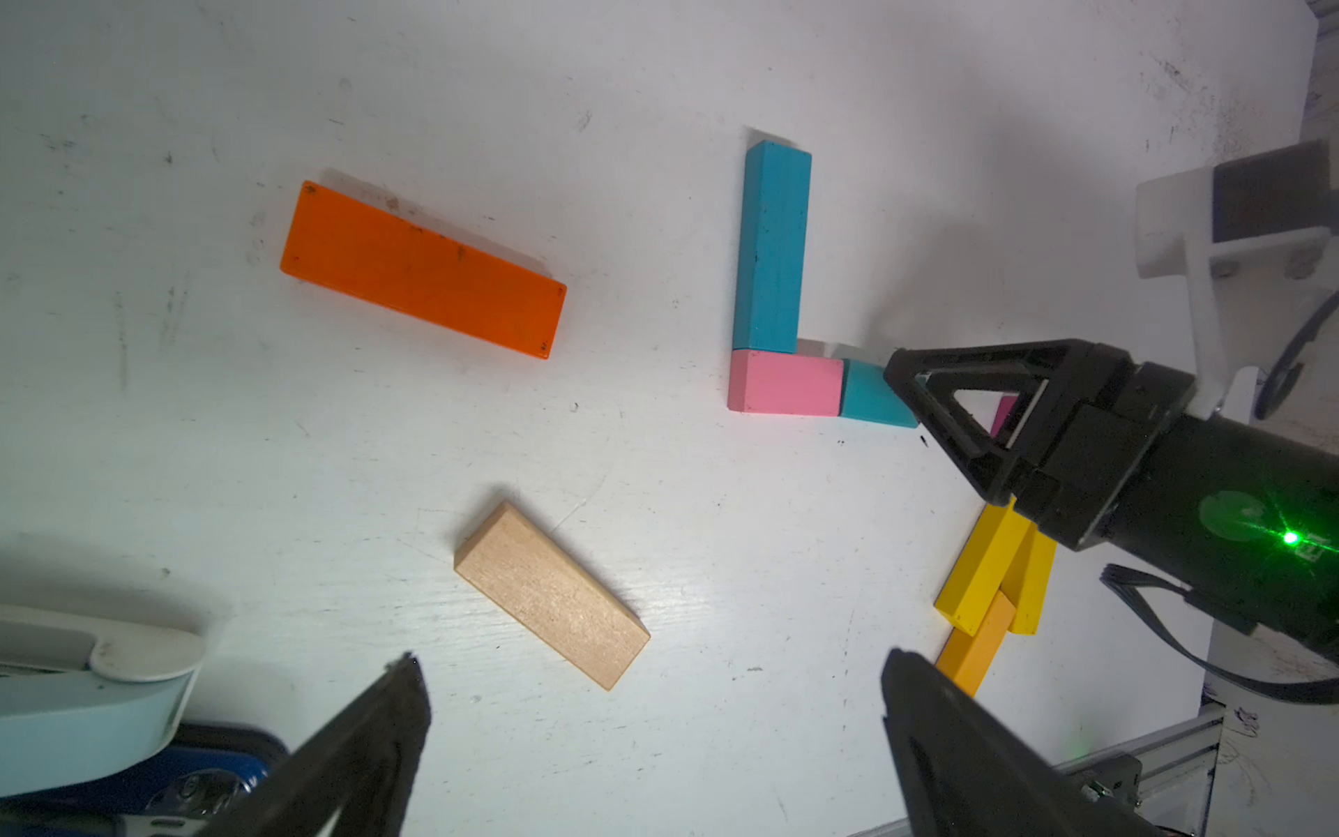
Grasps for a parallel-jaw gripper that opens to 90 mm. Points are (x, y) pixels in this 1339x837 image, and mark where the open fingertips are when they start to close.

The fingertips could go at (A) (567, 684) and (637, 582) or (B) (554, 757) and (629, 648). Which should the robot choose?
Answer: A

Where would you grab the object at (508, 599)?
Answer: [[513, 644], [598, 544]]

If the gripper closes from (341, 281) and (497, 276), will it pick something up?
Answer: No

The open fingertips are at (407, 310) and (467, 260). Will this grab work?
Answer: No

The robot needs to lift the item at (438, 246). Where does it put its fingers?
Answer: [[418, 353], [459, 214]]

